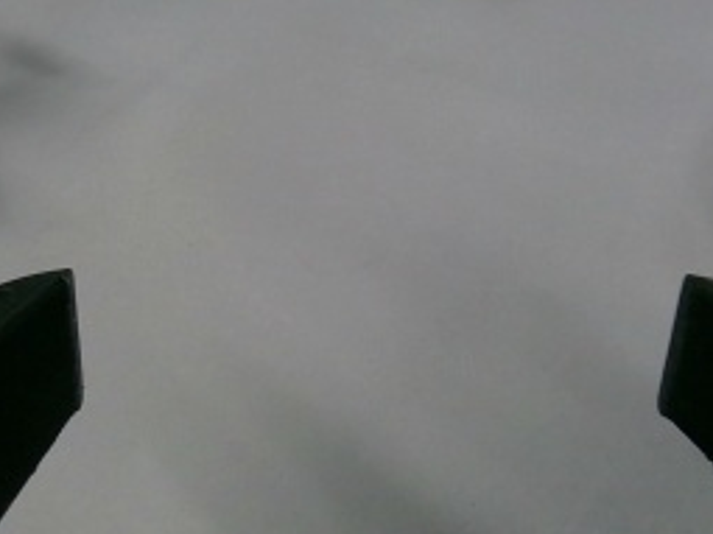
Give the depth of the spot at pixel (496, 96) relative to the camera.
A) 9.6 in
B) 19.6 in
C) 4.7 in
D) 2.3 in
A)

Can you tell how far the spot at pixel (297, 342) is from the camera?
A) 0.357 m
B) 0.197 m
B)

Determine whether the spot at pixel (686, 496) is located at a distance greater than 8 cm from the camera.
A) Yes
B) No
A)

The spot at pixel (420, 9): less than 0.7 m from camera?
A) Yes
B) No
A)

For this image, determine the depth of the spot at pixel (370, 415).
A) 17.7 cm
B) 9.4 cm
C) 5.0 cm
A)

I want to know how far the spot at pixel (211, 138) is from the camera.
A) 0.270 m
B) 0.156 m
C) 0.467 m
A)

